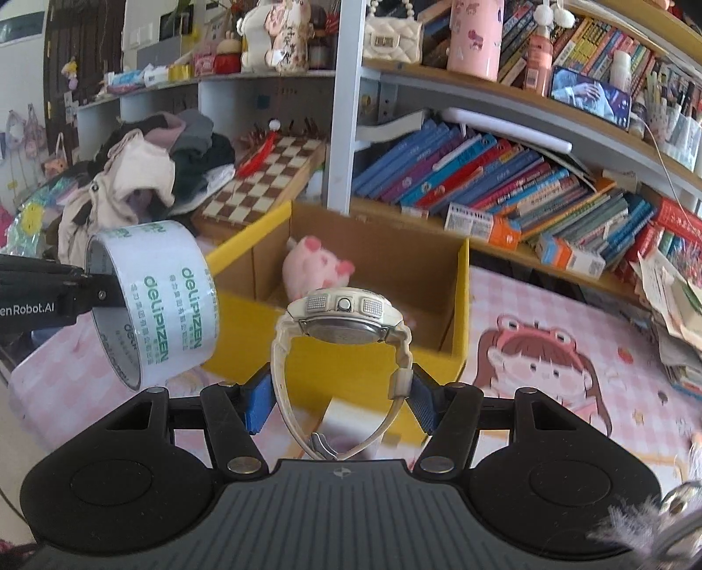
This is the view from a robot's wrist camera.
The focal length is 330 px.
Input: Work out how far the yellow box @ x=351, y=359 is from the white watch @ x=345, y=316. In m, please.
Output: 0.12 meters.
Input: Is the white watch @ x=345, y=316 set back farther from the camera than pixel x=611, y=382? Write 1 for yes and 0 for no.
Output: 0
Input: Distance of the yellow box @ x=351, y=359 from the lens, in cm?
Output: 24 centimeters.
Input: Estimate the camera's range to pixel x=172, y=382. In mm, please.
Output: 308 millimeters.
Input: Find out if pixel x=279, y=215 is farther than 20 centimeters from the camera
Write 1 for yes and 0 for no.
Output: 1
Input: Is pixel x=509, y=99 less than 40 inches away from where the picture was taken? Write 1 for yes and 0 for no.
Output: 1
